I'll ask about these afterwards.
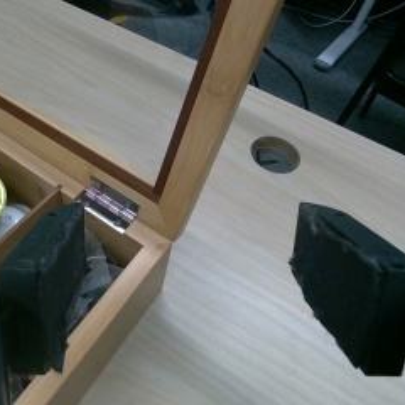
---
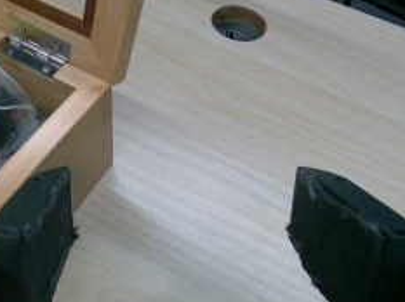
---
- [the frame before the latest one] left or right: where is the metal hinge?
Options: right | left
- left
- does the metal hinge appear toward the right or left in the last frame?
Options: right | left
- left
